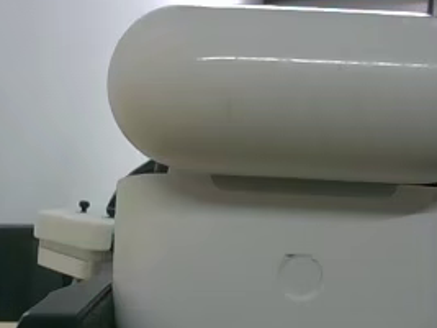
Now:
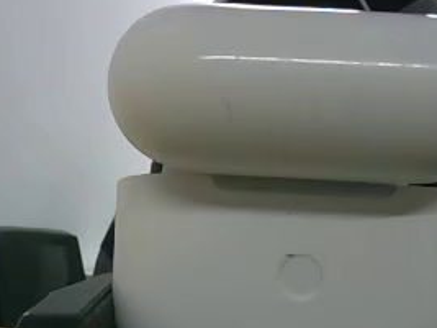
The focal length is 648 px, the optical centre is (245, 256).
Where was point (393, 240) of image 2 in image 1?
moved
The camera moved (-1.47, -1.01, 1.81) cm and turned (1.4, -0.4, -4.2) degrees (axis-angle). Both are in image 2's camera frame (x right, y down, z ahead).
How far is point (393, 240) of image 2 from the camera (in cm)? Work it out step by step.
Same point in image 1: it moved, so can't triangulate
Depth ≈ 8.6 cm
